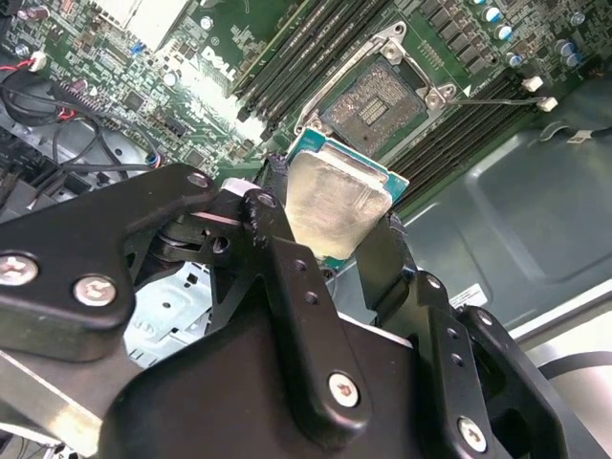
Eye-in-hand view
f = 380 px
1. I want to know how far pixel (490, 87) is from the camera. (in millimetres)
~261mm
2. Work out how far pixel (428, 390) is from the camera's viewpoint. (in millimetres)
~76mm
3. Between pixel (436, 340) and pixel (19, 154), what's closest to the camera?
pixel (436, 340)
